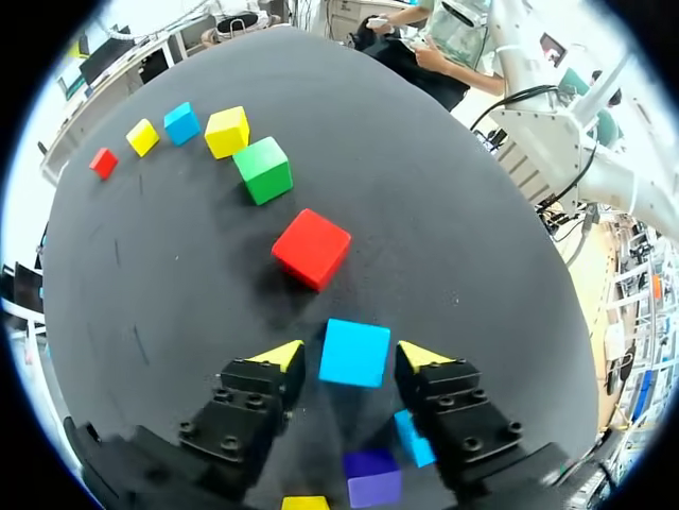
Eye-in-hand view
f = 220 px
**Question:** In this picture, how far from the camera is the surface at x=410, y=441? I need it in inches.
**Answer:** Approximately 3.5 in.

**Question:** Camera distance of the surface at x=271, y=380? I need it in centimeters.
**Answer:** Approximately 6.5 cm.

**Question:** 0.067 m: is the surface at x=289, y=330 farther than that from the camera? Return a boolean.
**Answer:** True

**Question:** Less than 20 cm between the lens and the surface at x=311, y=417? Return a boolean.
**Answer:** True

